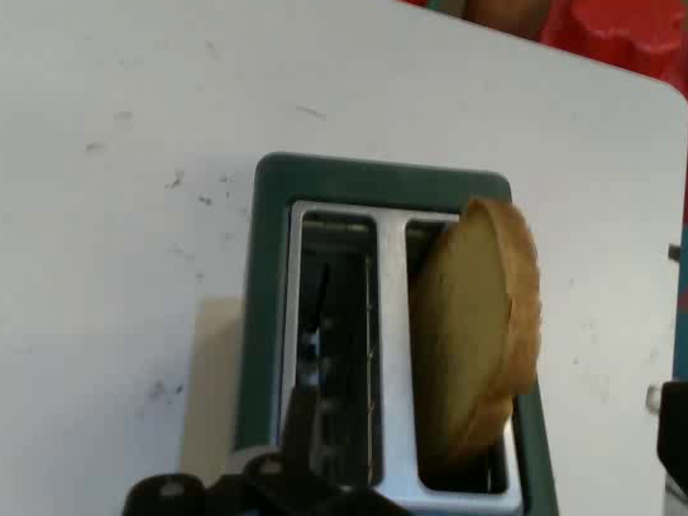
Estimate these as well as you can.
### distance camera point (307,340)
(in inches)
15.9

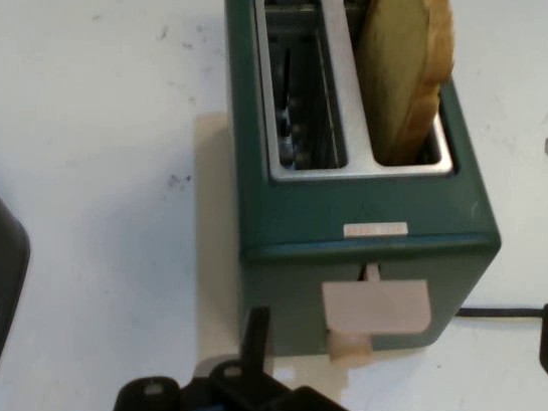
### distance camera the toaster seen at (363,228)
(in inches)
11.1

